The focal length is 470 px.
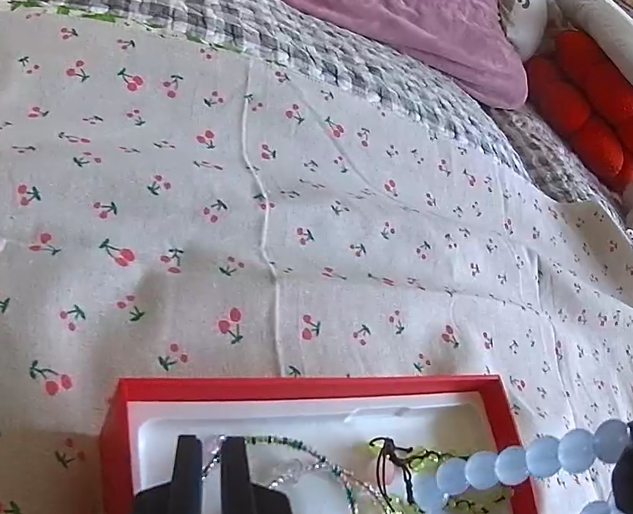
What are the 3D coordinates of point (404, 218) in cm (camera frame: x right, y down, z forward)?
(6.3, -2.9, 33.0)

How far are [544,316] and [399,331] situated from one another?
194 millimetres

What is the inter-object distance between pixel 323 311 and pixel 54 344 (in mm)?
139

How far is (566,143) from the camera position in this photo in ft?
2.743

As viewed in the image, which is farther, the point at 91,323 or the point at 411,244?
the point at 411,244

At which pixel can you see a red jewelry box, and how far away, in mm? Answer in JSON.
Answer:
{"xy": [305, 389], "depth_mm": 156}

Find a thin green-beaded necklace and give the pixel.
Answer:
(283, 441)

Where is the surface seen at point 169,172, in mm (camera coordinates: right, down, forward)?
(-76, -47, 239)

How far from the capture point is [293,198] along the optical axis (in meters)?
0.282

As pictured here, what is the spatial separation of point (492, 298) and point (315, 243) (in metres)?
0.164

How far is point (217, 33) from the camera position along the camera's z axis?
337 millimetres

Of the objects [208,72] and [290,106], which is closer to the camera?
[208,72]

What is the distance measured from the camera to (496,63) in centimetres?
68.4

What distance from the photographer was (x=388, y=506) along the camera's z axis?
0.525ft

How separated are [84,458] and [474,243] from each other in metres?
0.321

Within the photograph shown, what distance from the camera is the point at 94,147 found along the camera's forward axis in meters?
0.226

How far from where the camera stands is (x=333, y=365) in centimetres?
23.8

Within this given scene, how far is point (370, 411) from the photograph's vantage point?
0.584 feet

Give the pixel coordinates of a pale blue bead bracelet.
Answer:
(504, 500)
